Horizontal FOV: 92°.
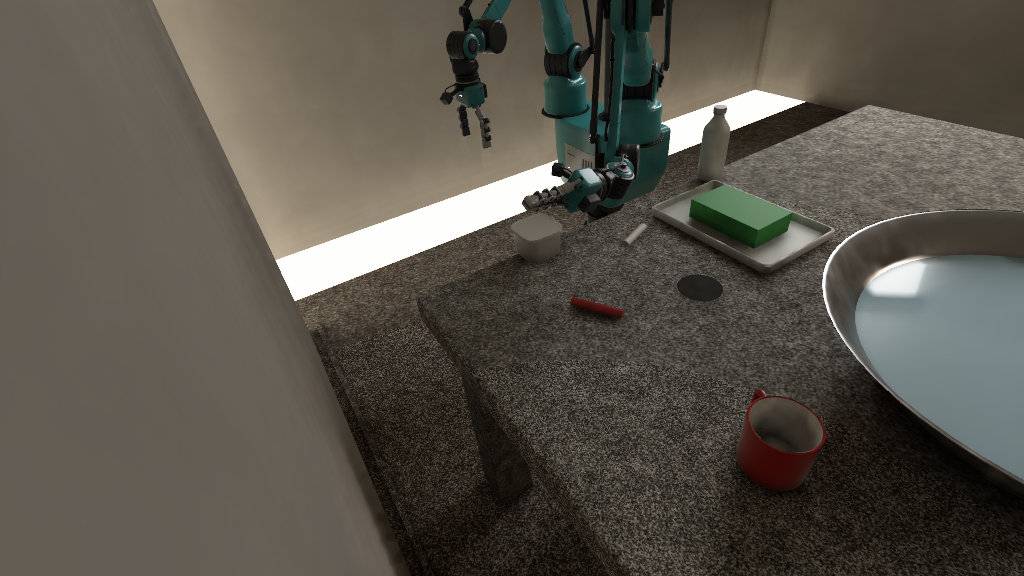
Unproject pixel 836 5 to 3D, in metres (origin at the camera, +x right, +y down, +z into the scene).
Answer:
(2.438, -2.122, 3.717)

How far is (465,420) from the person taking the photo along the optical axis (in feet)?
6.29

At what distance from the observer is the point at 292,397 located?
0.53 metres

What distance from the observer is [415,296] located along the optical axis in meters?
2.57

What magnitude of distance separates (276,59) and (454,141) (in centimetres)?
111.0

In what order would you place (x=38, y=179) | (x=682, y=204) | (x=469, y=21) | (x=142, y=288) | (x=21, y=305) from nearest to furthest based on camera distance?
1. (x=21, y=305)
2. (x=38, y=179)
3. (x=142, y=288)
4. (x=469, y=21)
5. (x=682, y=204)

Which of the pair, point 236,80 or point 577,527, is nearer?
point 577,527

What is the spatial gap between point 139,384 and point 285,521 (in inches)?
5.48

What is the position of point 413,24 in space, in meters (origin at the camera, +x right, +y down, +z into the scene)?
(-0.547, -1.462, 2.746)

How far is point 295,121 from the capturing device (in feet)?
8.78

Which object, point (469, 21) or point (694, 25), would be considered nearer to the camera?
point (469, 21)

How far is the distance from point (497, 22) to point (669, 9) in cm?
43.2

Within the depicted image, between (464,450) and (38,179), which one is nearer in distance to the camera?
(38,179)

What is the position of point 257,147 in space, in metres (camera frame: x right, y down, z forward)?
(-1.358, -0.750, 2.640)

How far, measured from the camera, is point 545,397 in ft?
3.06

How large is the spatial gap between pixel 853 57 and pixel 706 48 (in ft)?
3.50

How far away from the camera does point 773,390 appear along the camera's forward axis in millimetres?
896

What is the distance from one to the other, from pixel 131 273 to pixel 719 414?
876 mm

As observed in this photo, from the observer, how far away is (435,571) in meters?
1.49

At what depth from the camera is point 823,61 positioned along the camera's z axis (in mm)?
3945

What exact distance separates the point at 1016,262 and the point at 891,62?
350.4 centimetres

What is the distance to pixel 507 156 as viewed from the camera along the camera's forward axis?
3492 millimetres

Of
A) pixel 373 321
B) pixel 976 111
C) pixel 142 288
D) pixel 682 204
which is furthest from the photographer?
pixel 976 111
